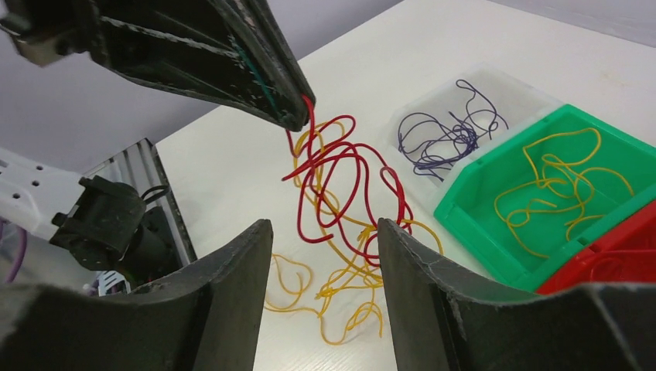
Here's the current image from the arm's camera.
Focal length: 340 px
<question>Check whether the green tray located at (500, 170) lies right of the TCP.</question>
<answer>yep</answer>
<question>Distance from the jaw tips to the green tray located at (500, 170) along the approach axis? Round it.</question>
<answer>Approx. 6in.</answer>
